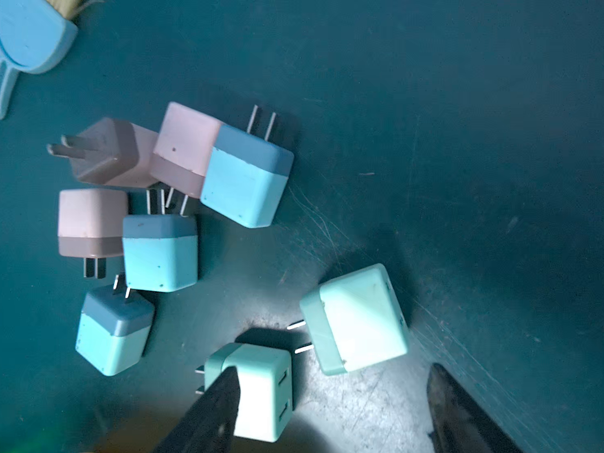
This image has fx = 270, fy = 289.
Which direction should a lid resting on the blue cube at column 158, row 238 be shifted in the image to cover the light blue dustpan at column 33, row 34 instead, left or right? left
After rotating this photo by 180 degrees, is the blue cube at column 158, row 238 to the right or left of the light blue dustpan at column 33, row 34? left
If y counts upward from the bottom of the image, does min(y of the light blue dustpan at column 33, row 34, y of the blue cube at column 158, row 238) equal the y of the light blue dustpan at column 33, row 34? no
